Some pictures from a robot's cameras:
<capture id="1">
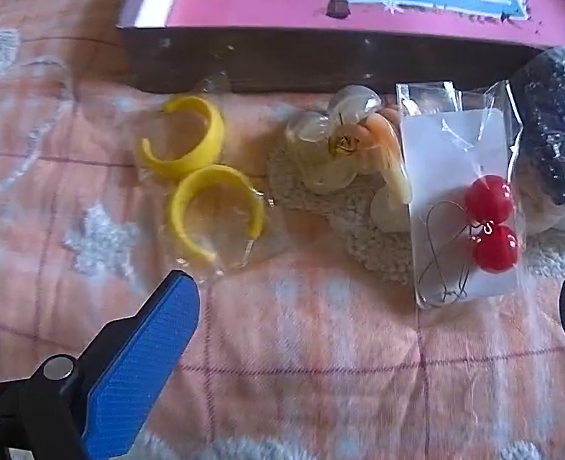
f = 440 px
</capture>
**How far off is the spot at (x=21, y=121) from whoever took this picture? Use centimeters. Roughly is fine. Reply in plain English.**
Roughly 19 cm from the viewpoint.

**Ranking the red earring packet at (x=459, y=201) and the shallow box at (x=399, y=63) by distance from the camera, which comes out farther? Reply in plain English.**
The shallow box is more distant.

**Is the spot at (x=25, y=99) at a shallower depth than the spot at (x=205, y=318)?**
no

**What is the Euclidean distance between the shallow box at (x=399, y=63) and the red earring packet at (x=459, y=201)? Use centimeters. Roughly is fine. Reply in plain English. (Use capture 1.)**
roughly 7 cm

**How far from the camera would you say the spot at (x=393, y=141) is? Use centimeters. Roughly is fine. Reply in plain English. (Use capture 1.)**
14 cm or so.

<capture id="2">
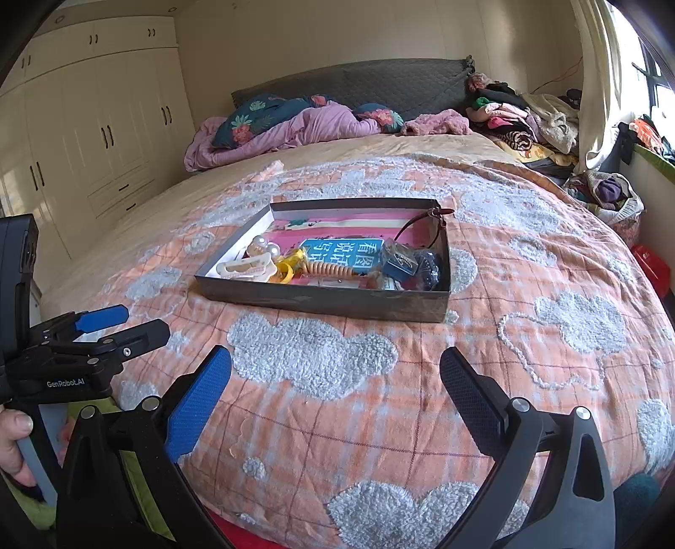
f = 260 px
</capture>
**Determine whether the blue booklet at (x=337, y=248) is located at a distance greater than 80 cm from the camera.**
no

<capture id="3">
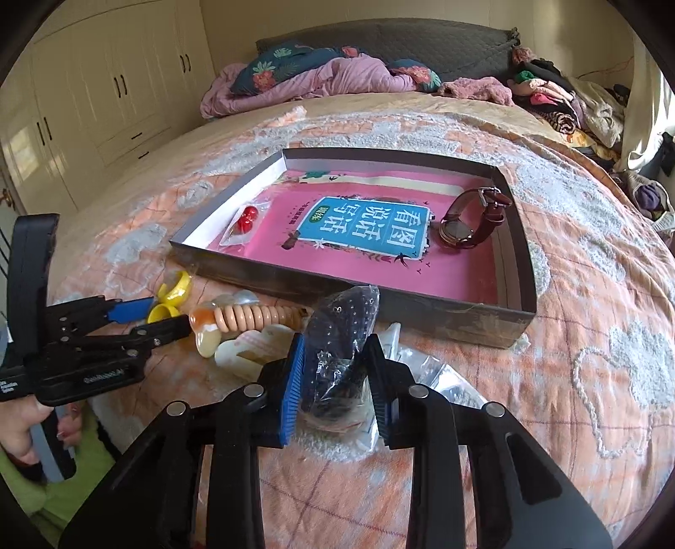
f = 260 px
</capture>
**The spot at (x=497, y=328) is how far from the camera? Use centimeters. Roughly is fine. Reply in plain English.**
It's roughly 13 cm from the lens.

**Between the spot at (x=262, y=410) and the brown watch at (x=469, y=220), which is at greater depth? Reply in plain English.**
The brown watch at (x=469, y=220) lies farther out.

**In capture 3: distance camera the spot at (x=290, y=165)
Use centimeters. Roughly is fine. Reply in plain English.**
Maybe 36 cm.

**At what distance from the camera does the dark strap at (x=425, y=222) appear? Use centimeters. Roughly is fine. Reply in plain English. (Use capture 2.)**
It's 39 cm away.

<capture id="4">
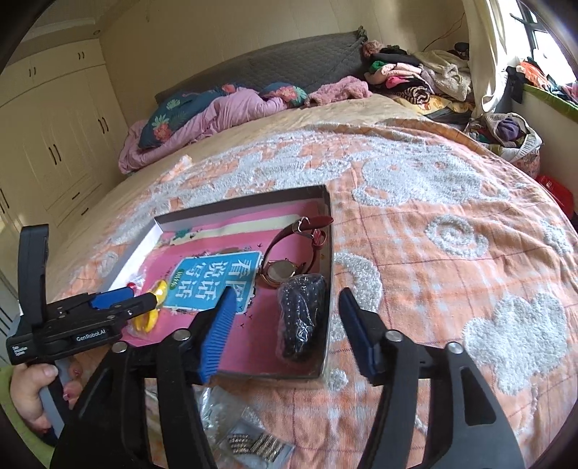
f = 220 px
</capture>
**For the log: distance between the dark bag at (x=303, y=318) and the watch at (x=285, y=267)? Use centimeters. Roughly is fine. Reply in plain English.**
roughly 8 cm

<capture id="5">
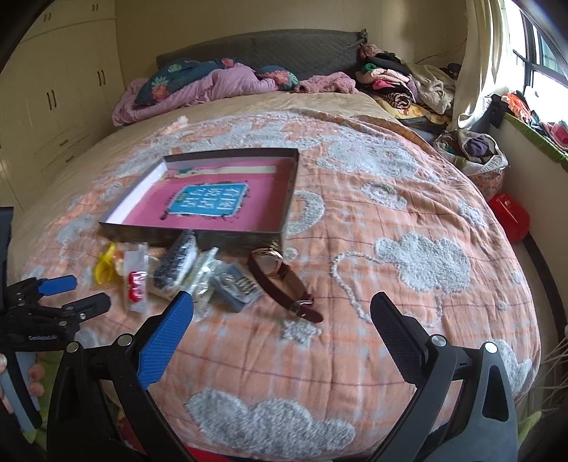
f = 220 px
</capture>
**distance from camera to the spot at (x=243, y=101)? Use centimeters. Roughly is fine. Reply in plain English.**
I'd say 111 cm.

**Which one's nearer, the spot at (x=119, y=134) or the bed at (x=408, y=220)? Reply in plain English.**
The bed at (x=408, y=220) is nearer the lens.

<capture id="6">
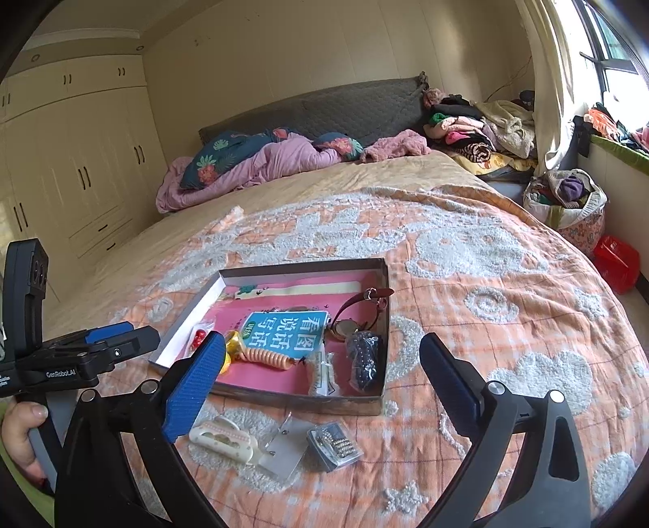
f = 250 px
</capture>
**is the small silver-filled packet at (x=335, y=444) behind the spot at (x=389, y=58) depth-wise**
no

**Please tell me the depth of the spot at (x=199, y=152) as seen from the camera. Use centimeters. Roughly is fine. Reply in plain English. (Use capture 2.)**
143 cm or so.

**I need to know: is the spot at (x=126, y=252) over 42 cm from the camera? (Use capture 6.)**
yes

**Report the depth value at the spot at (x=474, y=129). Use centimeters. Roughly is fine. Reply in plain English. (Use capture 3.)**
Depth: 51 cm.

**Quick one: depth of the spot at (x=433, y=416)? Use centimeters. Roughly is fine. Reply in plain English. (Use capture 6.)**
18 cm from the camera.

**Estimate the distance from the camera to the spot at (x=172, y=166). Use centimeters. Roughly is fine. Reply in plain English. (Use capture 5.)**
43 cm or so.

